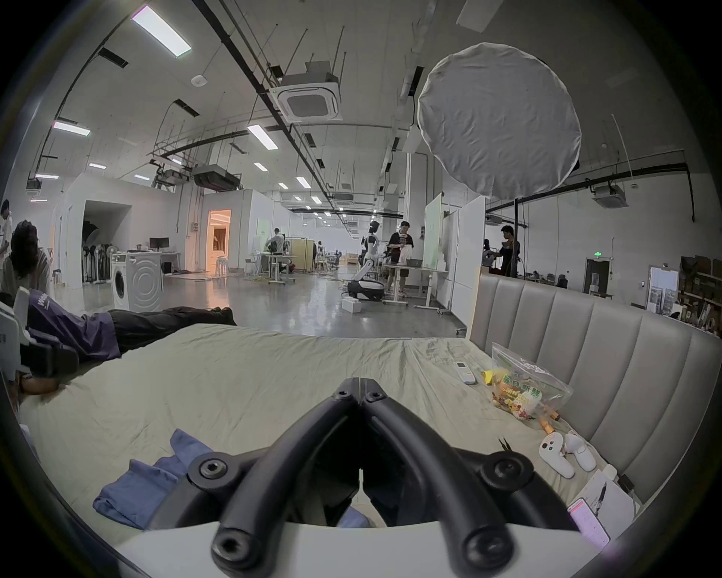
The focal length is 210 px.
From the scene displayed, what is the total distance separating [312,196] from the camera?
740.6cm

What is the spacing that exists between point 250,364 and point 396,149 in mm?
7188

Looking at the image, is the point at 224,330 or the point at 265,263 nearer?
the point at 224,330

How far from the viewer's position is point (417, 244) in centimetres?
544.3

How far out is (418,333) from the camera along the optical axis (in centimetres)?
250.4

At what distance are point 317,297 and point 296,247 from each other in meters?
3.336

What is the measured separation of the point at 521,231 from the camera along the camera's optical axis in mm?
6411

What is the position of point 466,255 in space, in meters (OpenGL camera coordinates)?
(1.513, 0.489, -2.817)

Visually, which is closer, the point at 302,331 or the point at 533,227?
the point at 302,331

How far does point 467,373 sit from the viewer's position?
2.170ft

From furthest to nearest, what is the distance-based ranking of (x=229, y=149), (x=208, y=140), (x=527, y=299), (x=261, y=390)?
(x=229, y=149) → (x=208, y=140) → (x=527, y=299) → (x=261, y=390)

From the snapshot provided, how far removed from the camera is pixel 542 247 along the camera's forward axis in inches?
223.70

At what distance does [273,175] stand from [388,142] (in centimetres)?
428.4

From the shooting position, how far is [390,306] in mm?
3780

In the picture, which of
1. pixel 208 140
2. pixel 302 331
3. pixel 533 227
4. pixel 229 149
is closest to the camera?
pixel 302 331

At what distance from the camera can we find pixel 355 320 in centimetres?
290.5

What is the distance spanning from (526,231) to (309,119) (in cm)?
791.3

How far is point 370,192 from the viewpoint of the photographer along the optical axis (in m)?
7.541

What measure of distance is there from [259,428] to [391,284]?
13.975ft

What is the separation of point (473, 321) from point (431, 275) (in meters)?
3.150

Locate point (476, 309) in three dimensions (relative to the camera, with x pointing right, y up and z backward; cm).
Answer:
(57.4, -10.2, -96.4)

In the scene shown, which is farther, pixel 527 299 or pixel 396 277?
pixel 396 277

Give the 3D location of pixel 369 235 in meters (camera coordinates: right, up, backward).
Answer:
(0.155, 1.030, -4.024)
